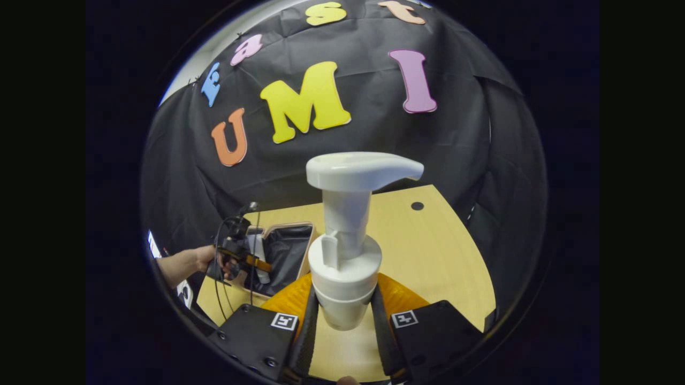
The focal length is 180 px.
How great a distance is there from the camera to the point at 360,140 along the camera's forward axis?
0.63m

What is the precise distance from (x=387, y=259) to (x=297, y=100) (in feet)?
2.40

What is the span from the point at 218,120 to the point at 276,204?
683mm

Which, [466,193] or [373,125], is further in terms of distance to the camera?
[466,193]

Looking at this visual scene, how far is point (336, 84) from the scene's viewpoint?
0.50 metres

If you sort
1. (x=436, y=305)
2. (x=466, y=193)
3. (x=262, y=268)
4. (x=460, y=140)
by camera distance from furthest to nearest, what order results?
(x=466, y=193), (x=460, y=140), (x=262, y=268), (x=436, y=305)

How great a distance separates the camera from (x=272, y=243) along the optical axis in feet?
2.07

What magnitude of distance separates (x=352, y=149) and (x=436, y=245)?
51.1 cm

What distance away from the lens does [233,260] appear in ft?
1.27

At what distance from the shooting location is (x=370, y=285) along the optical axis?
8.8 centimetres

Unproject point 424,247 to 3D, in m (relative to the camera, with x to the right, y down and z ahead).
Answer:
(0.257, 0.188, 0.473)

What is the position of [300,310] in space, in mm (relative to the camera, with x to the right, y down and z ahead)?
(-27, 80, 78)

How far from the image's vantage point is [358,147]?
25.67 inches

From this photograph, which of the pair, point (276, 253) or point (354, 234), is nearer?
point (354, 234)

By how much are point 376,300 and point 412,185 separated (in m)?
0.74

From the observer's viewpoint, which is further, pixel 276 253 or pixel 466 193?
pixel 466 193

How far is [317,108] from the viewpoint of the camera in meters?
0.57

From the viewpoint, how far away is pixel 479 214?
31.43 inches

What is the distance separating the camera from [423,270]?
40.8cm

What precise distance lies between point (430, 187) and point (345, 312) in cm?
75.6

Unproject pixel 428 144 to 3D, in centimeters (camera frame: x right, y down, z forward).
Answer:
(35.1, -24.2, 61.4)

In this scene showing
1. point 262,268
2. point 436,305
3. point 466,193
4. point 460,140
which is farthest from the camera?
point 466,193

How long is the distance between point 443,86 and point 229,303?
128.4cm
